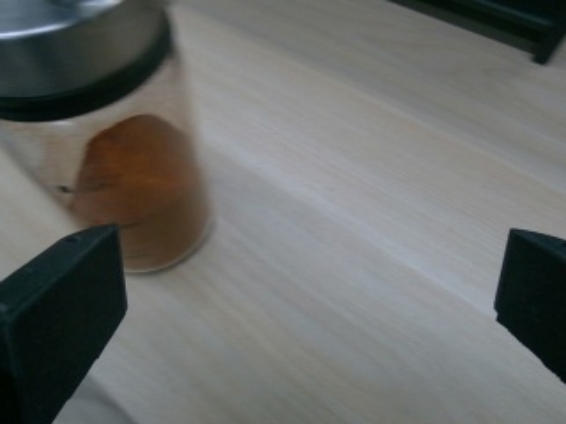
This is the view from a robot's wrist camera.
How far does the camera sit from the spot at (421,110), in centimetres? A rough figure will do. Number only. 32
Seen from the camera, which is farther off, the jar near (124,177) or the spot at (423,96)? spot at (423,96)
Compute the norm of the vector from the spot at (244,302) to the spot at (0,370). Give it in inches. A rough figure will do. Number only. 7
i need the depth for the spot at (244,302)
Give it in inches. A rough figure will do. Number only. 9
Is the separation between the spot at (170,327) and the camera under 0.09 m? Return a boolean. False
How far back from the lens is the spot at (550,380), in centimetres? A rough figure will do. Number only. 21
